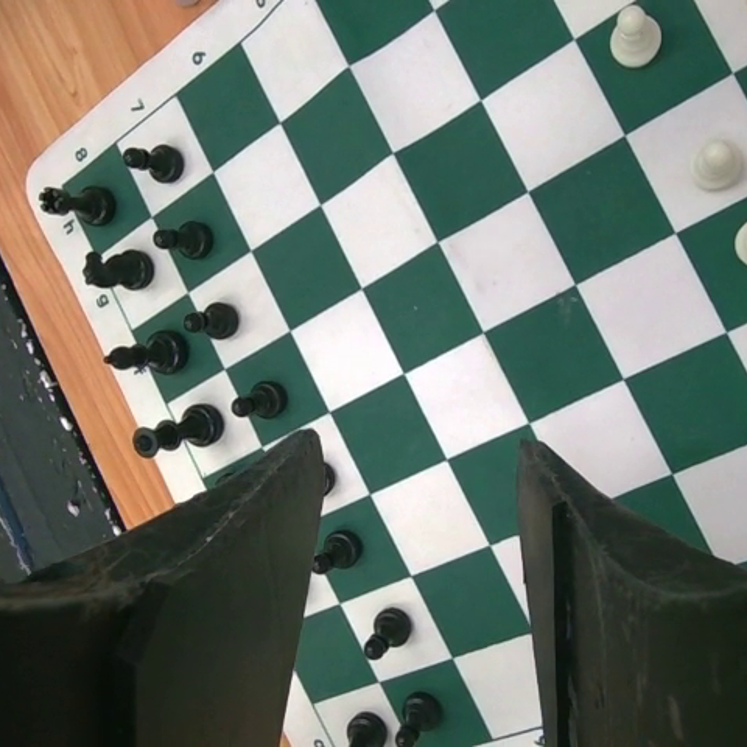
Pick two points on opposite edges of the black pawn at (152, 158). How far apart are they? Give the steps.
True span ≈ 2.2 cm
Edges: (130, 148), (181, 172)
Span in the image = √((181 - 130)² + (172 - 148)²) = 56 px
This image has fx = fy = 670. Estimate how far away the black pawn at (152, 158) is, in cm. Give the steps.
Depth = focal length · true span / span in the image = 670 · 2.2 / 56 = 26.3 cm
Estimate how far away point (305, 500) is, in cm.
13.2
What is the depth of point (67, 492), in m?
0.329
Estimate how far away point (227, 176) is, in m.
0.274
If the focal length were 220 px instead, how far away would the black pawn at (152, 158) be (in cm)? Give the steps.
Depth = focal length · true span / span in the image = 220 · 2.2 / 56 = 8.6 cm
